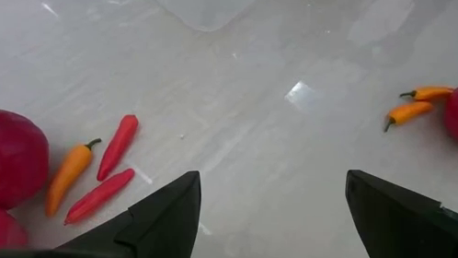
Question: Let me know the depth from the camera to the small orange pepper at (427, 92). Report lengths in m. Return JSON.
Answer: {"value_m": 0.286}

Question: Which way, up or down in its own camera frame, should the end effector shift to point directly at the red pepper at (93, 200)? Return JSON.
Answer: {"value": "down"}

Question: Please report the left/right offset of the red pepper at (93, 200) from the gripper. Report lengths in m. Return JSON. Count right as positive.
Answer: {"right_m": -0.121}

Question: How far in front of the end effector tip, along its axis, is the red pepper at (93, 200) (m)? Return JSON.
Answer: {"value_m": 0.091}

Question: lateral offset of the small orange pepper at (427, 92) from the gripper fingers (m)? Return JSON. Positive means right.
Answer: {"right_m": 0.166}

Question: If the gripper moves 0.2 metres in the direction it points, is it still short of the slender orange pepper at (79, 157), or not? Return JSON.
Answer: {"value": false}

